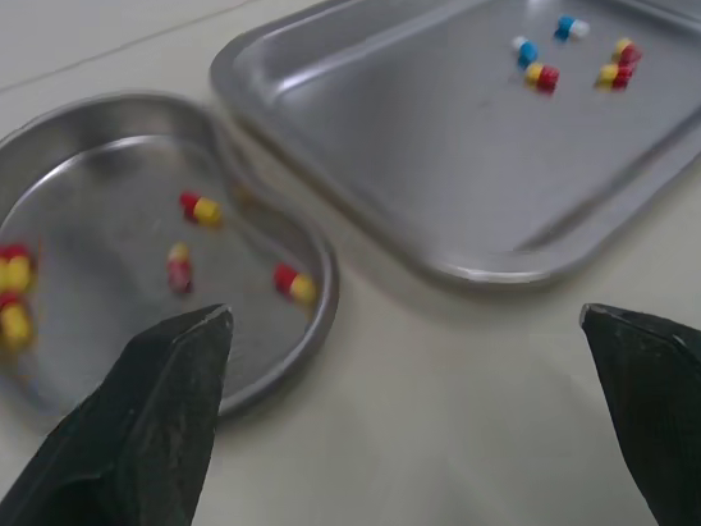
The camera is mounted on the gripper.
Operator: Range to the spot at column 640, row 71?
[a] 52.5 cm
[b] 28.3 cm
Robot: [b]
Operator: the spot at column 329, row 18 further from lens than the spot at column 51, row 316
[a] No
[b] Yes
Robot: [b]
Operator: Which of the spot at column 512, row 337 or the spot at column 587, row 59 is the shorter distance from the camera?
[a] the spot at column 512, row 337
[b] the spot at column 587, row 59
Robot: [a]
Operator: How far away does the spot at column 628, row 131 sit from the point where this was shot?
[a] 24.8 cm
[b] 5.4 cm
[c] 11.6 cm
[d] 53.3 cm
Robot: [a]
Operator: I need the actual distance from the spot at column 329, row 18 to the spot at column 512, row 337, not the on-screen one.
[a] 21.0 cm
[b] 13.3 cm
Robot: [a]
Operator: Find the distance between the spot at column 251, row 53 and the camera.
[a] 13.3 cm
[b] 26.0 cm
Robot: [b]
